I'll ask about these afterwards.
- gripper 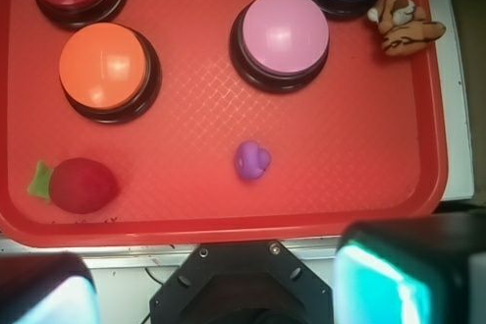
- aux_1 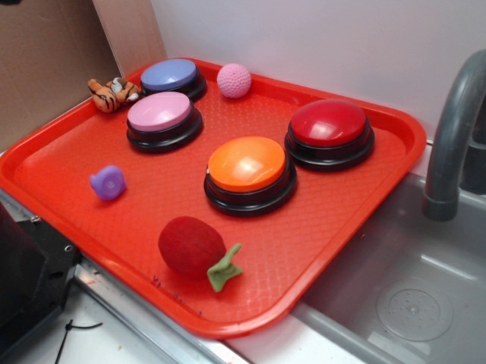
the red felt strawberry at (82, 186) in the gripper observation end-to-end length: 0.065m
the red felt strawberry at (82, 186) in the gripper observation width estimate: 0.042m
